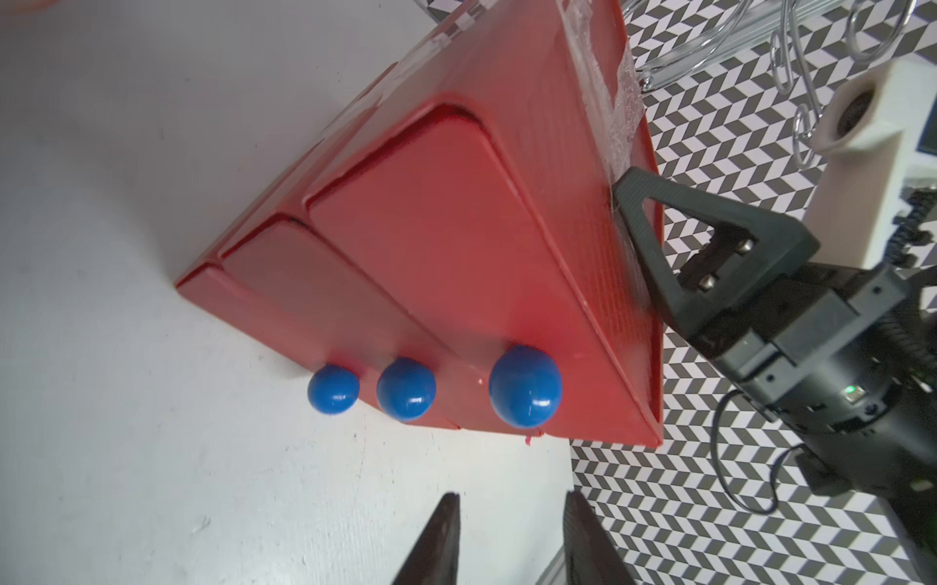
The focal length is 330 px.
Input: How broad is the top blue knob at (525, 386)?
Output: 29 mm
